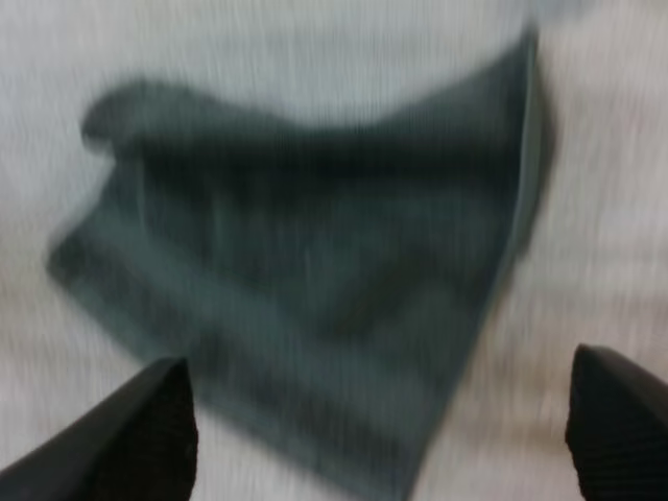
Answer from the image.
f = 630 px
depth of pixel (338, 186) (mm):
357
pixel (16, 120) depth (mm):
462
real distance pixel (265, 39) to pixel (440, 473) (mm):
278
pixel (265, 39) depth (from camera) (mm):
404
